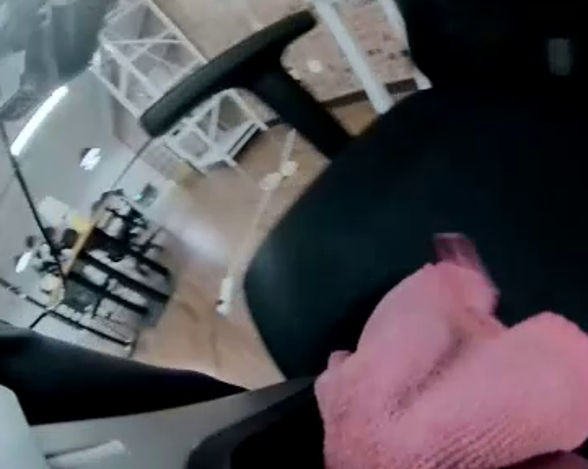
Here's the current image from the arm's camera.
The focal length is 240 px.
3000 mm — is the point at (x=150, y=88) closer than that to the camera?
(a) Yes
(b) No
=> a
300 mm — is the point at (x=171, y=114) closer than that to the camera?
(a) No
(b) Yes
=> b
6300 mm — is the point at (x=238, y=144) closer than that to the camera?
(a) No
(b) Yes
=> b
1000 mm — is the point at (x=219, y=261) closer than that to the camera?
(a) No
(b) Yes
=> a
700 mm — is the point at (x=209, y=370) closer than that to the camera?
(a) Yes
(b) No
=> b
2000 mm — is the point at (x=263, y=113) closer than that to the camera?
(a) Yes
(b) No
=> b
